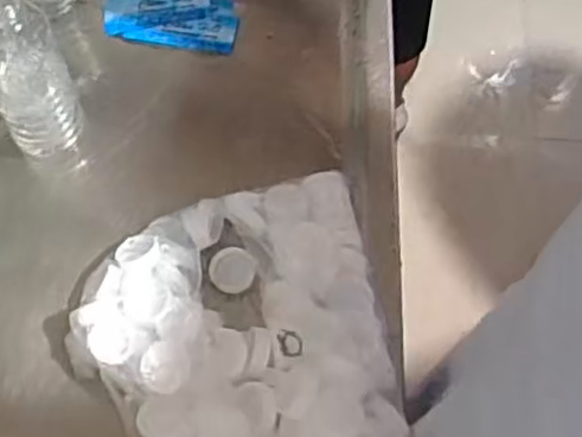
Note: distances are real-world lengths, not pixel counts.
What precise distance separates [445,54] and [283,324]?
1.33m

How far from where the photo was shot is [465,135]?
179.1 cm

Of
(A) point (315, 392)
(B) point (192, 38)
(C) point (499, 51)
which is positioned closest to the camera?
(A) point (315, 392)

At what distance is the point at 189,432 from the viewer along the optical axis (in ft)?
1.61

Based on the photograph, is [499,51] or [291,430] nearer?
[291,430]

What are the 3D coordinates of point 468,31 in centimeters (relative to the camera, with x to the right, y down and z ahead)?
(39.1, -41.4, 171.5)

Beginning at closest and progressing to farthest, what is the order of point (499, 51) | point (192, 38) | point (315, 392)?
point (315, 392), point (192, 38), point (499, 51)

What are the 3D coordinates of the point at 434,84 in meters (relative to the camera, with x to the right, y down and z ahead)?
(0.322, -0.304, 1.765)

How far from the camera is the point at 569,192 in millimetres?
1651

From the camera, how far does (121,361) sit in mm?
510

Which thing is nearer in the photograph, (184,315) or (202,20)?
(184,315)

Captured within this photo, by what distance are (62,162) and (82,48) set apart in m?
0.11

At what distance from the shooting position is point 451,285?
1.45m

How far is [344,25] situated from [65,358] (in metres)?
0.35

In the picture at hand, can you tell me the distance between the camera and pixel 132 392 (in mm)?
510

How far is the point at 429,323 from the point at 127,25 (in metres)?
0.93

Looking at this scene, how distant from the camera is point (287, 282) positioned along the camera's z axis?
54.1 centimetres

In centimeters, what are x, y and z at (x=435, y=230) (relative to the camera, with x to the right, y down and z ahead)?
(26.2, 1.8, 147.2)

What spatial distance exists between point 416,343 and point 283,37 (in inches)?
34.41

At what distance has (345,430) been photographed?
1.588ft

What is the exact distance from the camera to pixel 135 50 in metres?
0.65

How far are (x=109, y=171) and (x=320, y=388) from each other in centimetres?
25.1
